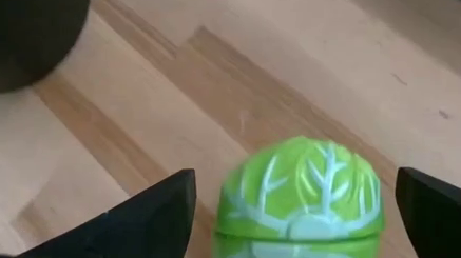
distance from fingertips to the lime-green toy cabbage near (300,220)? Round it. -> 1 in, roughly.
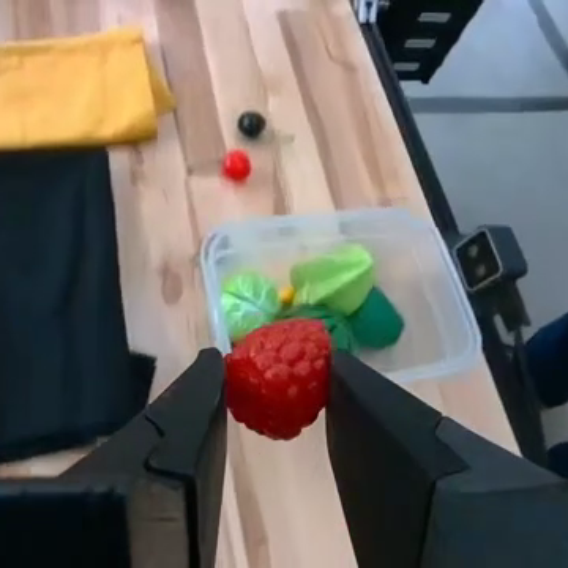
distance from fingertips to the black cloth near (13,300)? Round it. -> 13 in, roughly.
